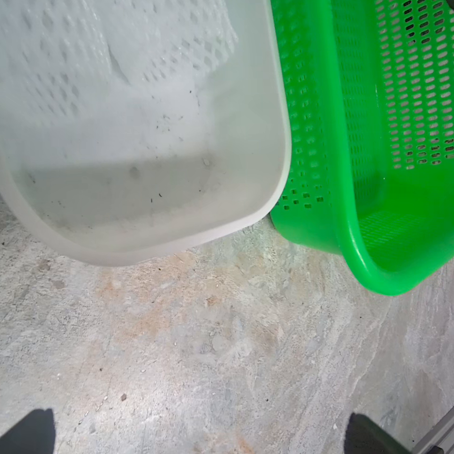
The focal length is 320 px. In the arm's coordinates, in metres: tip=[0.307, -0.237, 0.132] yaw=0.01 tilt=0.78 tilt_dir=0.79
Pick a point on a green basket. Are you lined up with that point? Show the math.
Green basket: pixel (389, 191)
Spot straight below the gripper: (92, 336)
Offset right in the image ~ 0.336 m
Offset up in the image ~ 0.116 m
Image right, in the arm's axes = (cos(yaw), sin(yaw)) = (cos(0.01), sin(0.01)) = (1.000, 0.010)
Image up, in the arm's axes = (-sin(yaw), cos(yaw)) = (-0.010, 1.000)
Move = offset right * image right + offset up * image up = 0.336 * (1.000, 0.010) + 0.116 * (-0.010, 1.000) = (0.335, 0.119) m
Goal = tip + move = (0.307, -0.237) + (0.335, 0.119) = (0.642, -0.118) m
Distance to move = sqrt(0.335**2 + 0.119**2) = 0.356 m
Lined up (within 0.02 m)? 0.356 >= 0.02, so no
